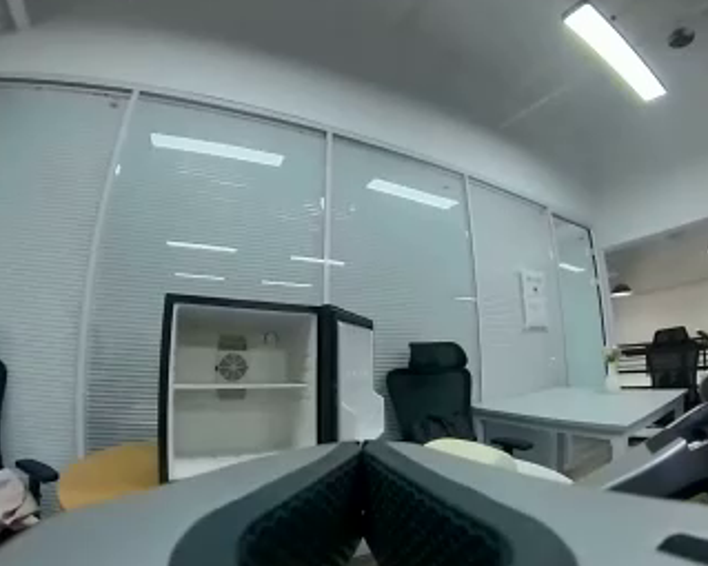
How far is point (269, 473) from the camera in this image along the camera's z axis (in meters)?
0.085

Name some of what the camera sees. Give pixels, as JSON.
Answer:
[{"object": "fridge", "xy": [240, 382]}]

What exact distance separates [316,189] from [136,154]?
90.3 centimetres

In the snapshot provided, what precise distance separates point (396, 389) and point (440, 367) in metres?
0.264

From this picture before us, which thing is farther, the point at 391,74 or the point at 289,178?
the point at 391,74

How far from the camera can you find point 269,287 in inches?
59.28

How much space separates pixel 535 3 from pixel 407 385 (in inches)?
112.43

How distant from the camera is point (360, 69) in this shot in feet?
6.831

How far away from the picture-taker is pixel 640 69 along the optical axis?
62.70 inches

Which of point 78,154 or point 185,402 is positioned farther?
point 78,154

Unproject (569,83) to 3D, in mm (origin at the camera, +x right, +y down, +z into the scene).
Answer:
(1987, -1859, 2497)

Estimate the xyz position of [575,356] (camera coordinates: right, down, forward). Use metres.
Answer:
(1.942, 0.647, 2.573)

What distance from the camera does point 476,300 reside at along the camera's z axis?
2087 mm

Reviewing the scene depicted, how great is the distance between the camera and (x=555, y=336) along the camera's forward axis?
246.1 centimetres

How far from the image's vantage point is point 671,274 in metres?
3.221

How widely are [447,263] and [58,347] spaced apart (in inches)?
80.18

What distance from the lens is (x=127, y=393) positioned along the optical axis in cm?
115.3

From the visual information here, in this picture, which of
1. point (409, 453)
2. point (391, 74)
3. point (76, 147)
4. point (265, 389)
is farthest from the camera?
point (391, 74)
